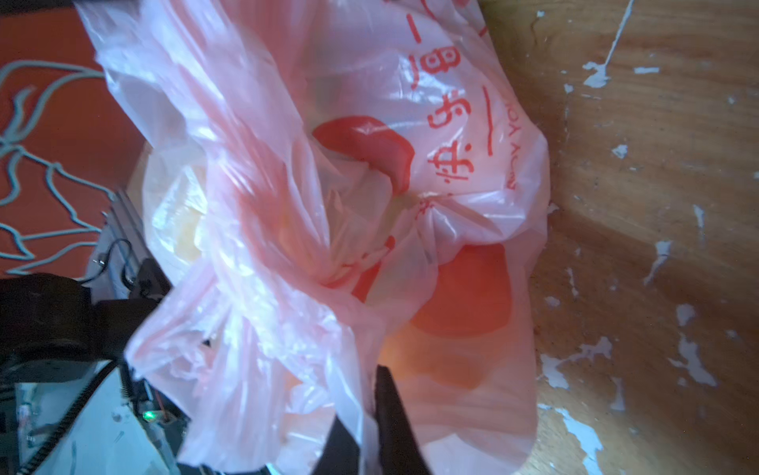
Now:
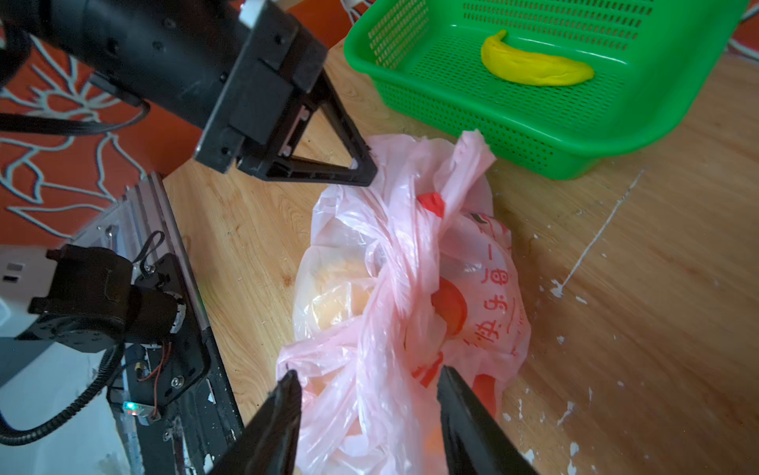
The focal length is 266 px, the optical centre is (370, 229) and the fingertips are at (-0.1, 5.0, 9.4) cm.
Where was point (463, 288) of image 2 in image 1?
[390, 115]
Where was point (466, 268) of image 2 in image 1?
[383, 78]
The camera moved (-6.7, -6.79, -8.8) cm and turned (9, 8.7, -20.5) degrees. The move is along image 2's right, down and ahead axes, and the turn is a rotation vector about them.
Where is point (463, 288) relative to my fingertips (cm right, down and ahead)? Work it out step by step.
Match in image 1: (390, 115)
Lens distortion: small
Without the rotation = (390, 115) rotated by (-9, -8.7, 20.5) degrees = (380, 168)
Shift in y = 168 - 288 = -120 px
Pixels from centre = 168 - 229 = -61 px
Depth = (focal length * move down - pixels from centre * move ahead) / shift = (266 * (-6.79) - (-61) * (-8.8)) / (-120) = (-1806.14 - 536.8) / (-120) = -2342.94 / (-120) = 19.5 cm
Right of the camera ≈ 6.8 cm
Down from the camera ≈ 4.0 cm
From the fingertips = (right, down, depth) - fingertips = (6.8, 4.0, 19.5) - (-0.1, 5.0, 9.4) = (6.9, -1.0, 10.1) cm
Would closing now pinch that exact spot? no
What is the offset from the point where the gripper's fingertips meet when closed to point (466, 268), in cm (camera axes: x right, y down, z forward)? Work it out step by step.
Match in image 1: (383, 78)
Lens distortion: small
Without the rotation = (383, 78) rotated by (-9, -8.7, 20.5) degrees = (385, 135)
Shift in y = 135 - 268 = -133 px
Pixels from centre = 135 - 229 = -94 px
Depth = (focal length * move down - pixels from centre * move ahead) / shift = (266 * (-6.79) - (-94) * (-8.8)) / (-133) = (-1806.14 - 827.2) / (-133) = -2633.34 / (-133) = 19.8 cm
Right of the camera ≈ 7.1 cm
Down from the camera ≈ 2.7 cm
From the fingertips = (right, down, depth) - fingertips = (7.1, 2.7, 19.8) - (-0.1, 5.0, 9.4) = (7.2, -2.3, 10.4) cm
Would closing now pinch that exact spot? no
